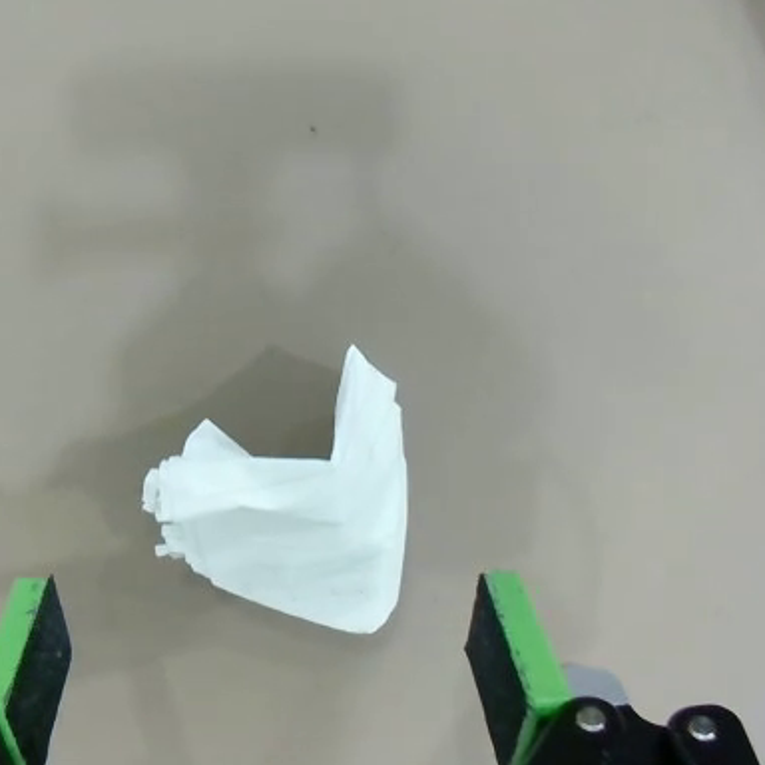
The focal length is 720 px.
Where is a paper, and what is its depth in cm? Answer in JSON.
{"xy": [301, 538], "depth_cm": 15.3}
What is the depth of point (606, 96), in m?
0.172
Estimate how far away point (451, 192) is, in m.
0.174
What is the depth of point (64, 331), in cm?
17.3
